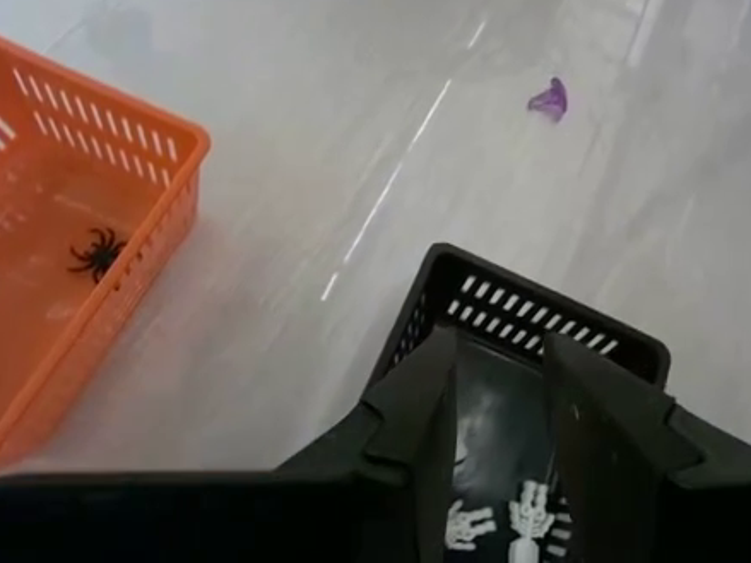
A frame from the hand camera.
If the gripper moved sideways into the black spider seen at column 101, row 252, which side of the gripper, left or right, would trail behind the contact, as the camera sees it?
Right
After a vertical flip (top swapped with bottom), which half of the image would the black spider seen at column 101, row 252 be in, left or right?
Left
